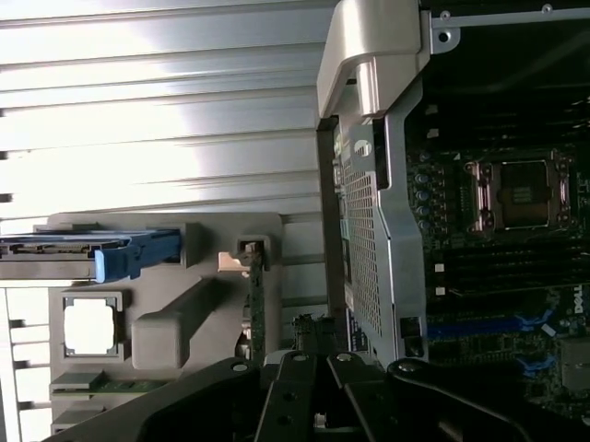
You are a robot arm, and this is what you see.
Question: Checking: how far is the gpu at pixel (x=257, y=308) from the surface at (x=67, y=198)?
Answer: 21.7cm

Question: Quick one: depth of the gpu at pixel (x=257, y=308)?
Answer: 28.1cm

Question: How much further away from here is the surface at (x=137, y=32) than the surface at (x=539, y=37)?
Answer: 13.7cm

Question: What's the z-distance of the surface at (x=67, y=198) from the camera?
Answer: 34.2cm

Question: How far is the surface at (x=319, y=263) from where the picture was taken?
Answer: 34.4cm

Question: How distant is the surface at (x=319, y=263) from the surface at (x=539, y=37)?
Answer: 23.1cm

